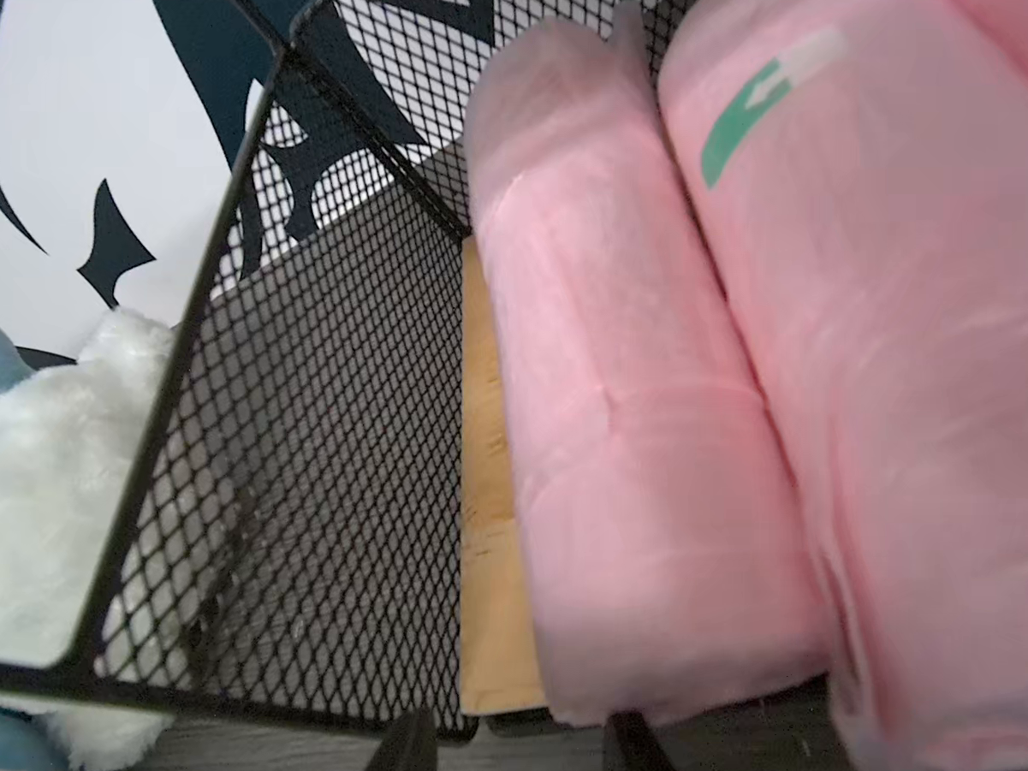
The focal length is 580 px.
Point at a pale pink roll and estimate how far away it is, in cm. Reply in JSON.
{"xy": [614, 412], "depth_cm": 9.0}
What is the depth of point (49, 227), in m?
0.380
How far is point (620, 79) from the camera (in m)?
0.125
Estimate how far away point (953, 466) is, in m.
0.060
